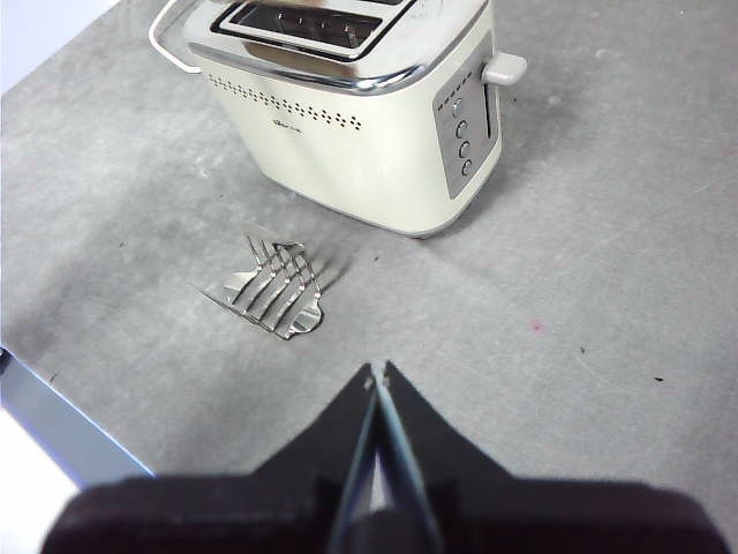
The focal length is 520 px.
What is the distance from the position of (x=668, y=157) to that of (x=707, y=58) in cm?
14.7

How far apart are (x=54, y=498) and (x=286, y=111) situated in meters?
0.371

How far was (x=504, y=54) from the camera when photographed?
390 millimetres

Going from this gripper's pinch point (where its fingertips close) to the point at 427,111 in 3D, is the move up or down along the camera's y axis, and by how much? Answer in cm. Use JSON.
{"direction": "up", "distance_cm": 14.4}

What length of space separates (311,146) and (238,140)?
244 millimetres

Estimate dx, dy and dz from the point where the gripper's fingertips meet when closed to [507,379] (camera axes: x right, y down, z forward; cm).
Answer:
(9.7, 4.9, 27.1)

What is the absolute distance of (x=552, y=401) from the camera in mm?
377

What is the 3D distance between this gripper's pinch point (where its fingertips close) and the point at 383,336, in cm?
31.8

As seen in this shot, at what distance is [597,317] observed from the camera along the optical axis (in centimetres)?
40.4

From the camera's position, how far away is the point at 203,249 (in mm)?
547

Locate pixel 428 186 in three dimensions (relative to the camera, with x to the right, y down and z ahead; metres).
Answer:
(0.040, -0.071, 0.418)

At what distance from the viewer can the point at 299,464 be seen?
0.082 metres

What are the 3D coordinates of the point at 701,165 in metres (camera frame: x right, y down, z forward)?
(0.283, -0.096, 0.457)

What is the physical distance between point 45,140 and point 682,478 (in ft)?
2.766

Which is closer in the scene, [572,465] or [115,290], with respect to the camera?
[572,465]

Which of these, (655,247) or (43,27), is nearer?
(655,247)

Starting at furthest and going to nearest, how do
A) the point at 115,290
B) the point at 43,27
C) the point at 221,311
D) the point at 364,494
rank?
the point at 43,27 → the point at 115,290 → the point at 221,311 → the point at 364,494

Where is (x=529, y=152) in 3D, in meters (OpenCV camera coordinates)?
(0.149, -0.120, 0.514)

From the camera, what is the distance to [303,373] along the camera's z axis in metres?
0.438

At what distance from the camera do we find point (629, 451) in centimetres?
34.7

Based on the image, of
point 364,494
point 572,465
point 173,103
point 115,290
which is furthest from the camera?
point 173,103

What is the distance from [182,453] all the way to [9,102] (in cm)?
72.6

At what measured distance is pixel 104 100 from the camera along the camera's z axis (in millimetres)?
762

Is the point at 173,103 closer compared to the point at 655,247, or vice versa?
the point at 655,247

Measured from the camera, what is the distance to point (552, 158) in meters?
0.503

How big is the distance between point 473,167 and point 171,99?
0.483 m

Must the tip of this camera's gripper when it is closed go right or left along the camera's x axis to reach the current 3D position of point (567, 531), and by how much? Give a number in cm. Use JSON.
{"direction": "right", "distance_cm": 1.8}
